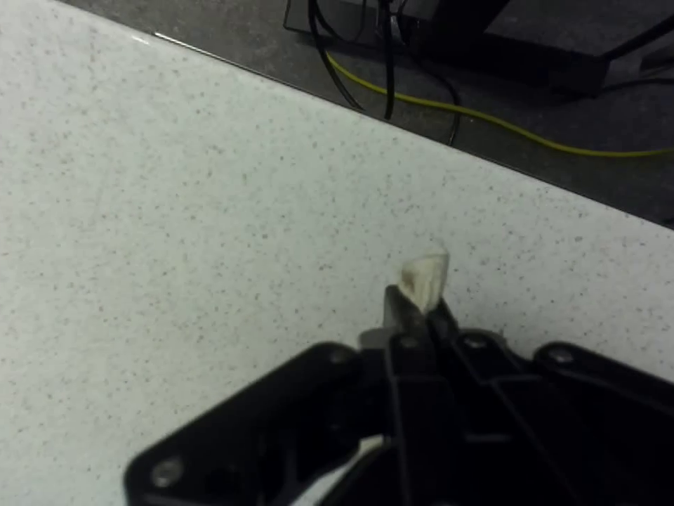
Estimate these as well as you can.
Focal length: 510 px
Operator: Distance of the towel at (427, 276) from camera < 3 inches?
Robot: No.
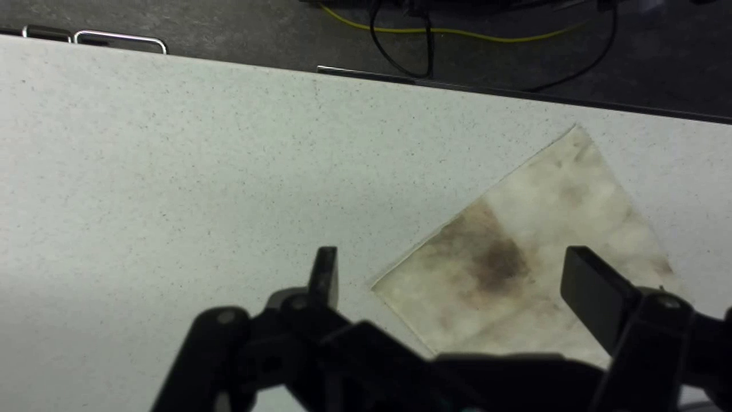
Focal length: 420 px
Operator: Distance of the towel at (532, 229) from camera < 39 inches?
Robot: Yes.
